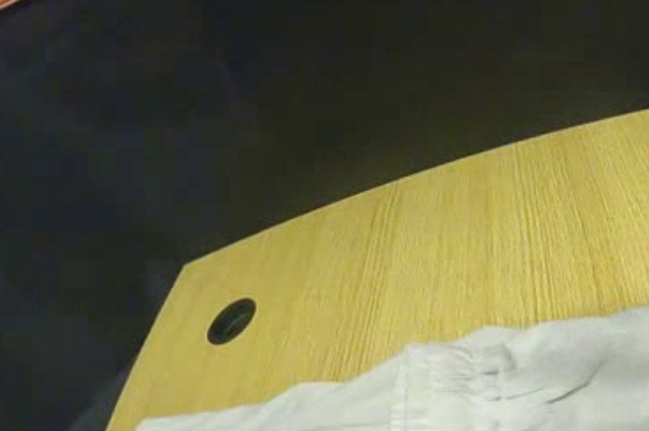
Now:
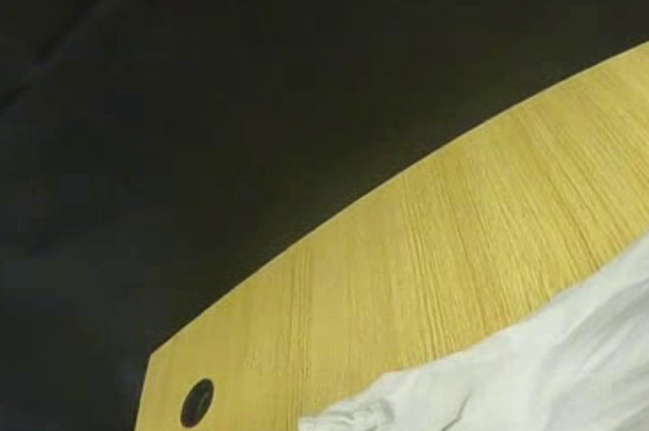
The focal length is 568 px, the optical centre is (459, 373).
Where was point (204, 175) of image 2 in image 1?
[318, 90]
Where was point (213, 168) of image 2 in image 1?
[330, 86]
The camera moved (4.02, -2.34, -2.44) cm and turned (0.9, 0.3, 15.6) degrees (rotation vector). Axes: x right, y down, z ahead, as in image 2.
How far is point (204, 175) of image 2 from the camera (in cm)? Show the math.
Match in image 1: (318, 90)
Lens distortion: too large to triangulate
Depth by eye ≈ 45.6 cm
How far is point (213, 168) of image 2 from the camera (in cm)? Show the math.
Match in image 1: (330, 86)
Lens distortion: too large to triangulate
Depth by eye ≈ 45.3 cm
